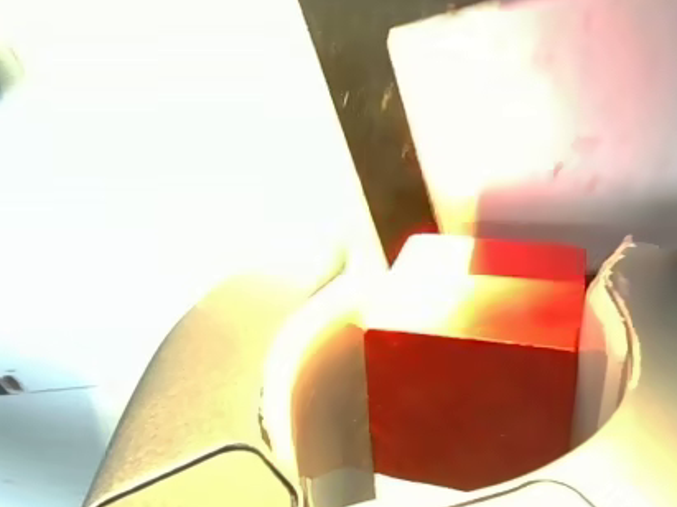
(1) Can you tell if point (111, 270) is more than 10 cm away from the camera? (yes/no)
Solution: Yes
(2) Give me the depth of point (81, 280). Round it.
Solution: 21 cm
(3) What's the camera's distance to point (462, 211)? Round it.
Solution: 17 cm
